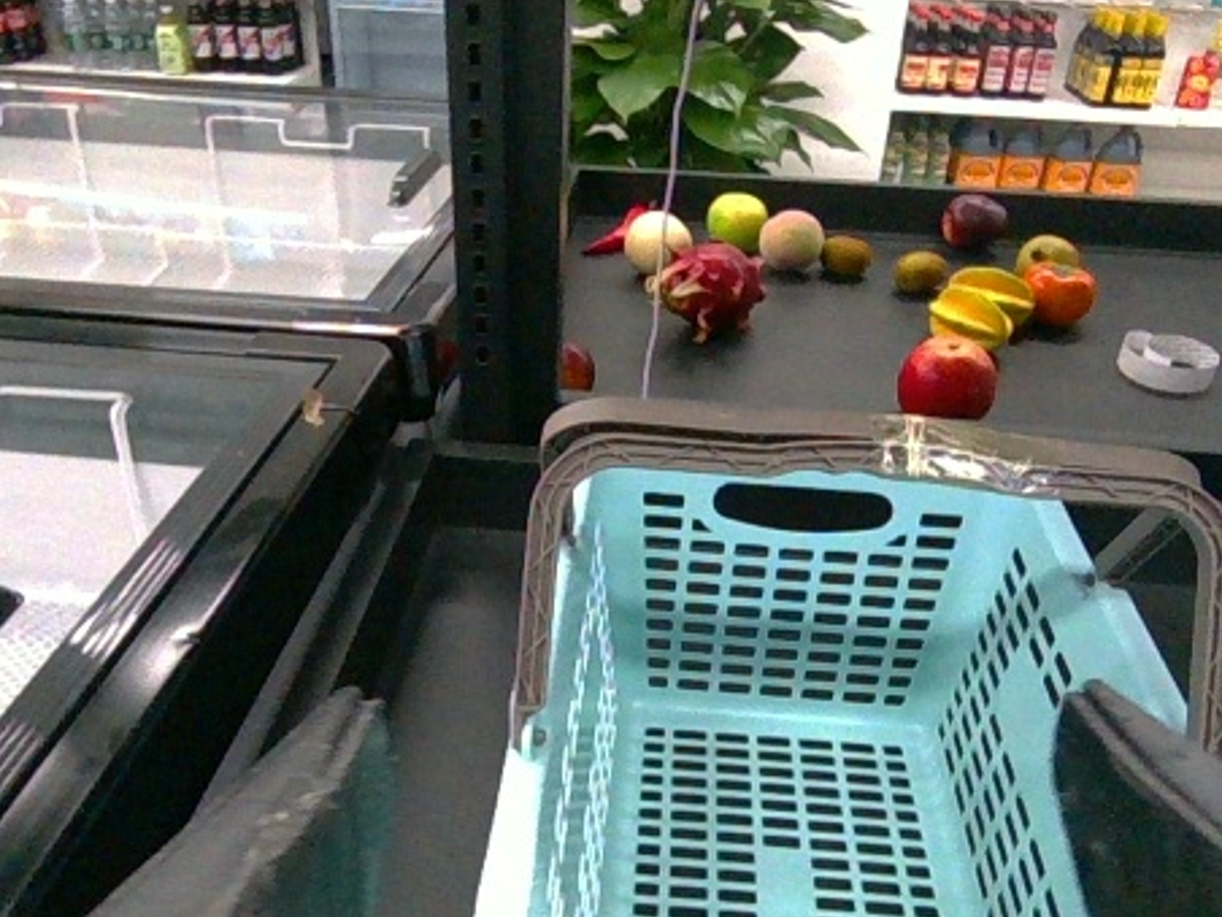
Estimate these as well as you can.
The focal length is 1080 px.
(1) If a text caption were centered exactly between the red apple seen at (944,374) and the dragon fruit seen at (709,282), on which side of the caption would the dragon fruit seen at (709,282) be: right or left?
Solution: Left.
(2) If the arms must not cross, with one working from the image's left and the other from its right, which object goes to the left arm, the red apple seen at (944,374) or the dragon fruit seen at (709,282)?
Solution: The dragon fruit.
